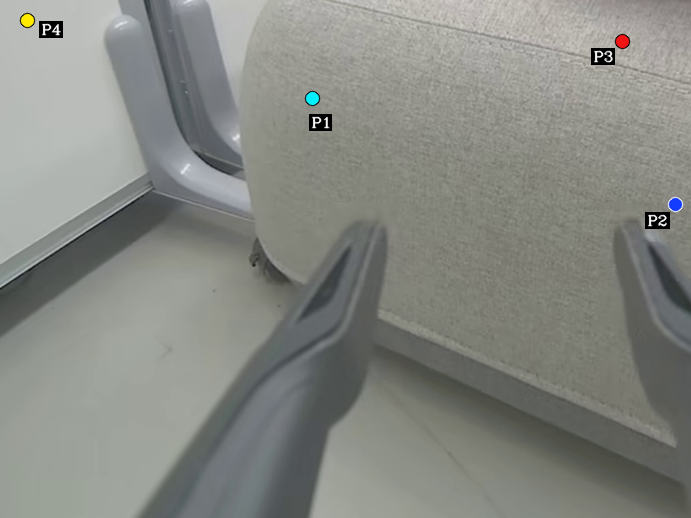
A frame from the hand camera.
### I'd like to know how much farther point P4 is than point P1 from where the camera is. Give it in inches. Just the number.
6.5

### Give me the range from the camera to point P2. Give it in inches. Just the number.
10.1

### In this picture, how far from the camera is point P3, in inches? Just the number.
10.6

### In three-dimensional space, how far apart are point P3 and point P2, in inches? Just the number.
3.5

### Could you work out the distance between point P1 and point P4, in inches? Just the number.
11.9

